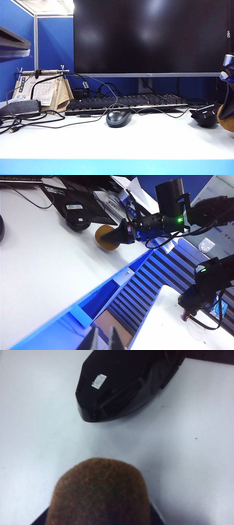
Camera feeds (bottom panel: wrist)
how far is the upside-down mouse at (127, 378) from the kiwi at (98, 493) in real life
(Unit: cm) Round it. Don't use digits.
Answer: Seven centimetres.
Kindly provide the distance between pixel (96, 433) and pixel (129, 419). (Unit: cm) Round it. Don't use digits.
Answer: Three centimetres.
Compare the depth of the kiwi at (98, 493) and pixel (193, 415). Which is farther?
Answer: Pixel (193, 415).
Is it pixel (96, 433) or the upside-down mouse at (127, 378) that's closer to the camera?
Answer: The upside-down mouse at (127, 378).
Is pixel (2, 476) nearer the camera than pixel (209, 475) is?
Answer: Nope.
Give the depth of pixel (54, 425) relative to the camera. (Unit: cm) Round it. Don't use digits.
Answer: Seventeen centimetres.
